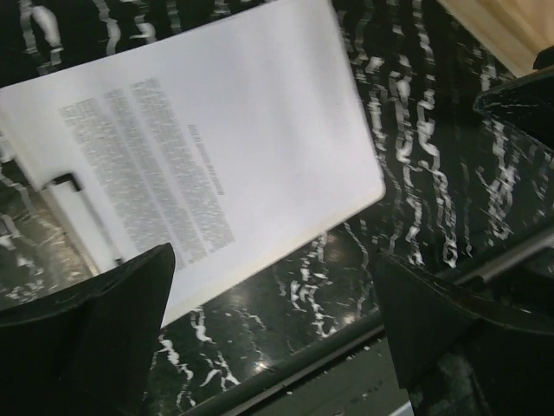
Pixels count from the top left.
camera to the point at (349, 39) distance pls
Report lengths in centimetres. That's 35.3 cm.
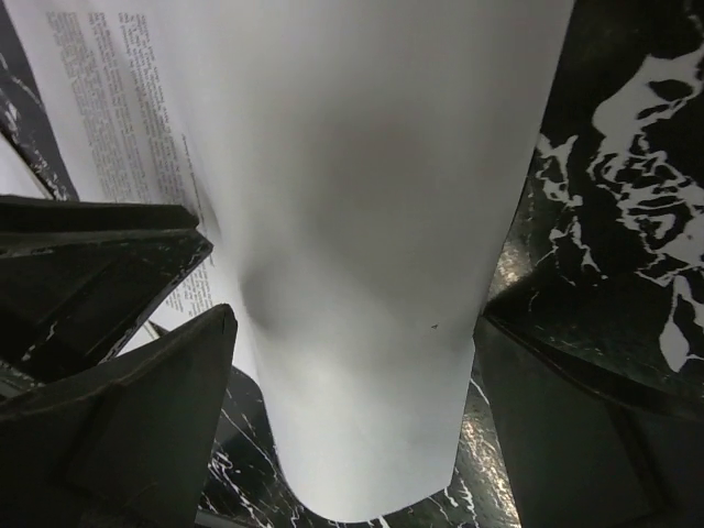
camera to the point at (590, 487) distance pls
Report lengths in centimetres. That's 8.5 cm.
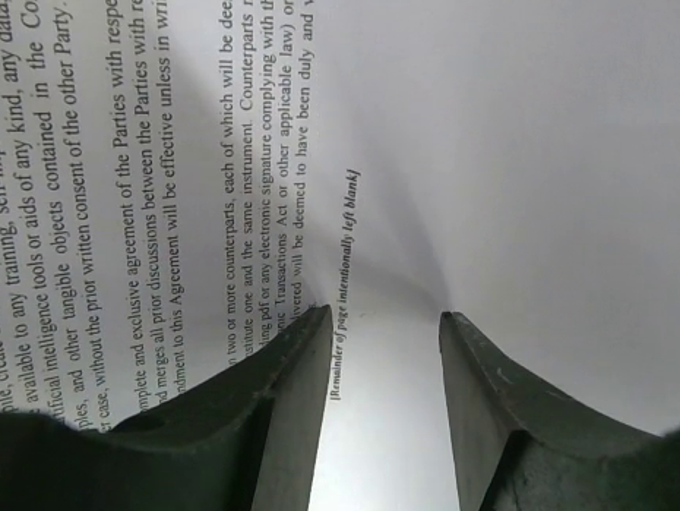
camera to the point at (265, 136) distance pls
Report lengths in centimetres. That's 12.6 cm.
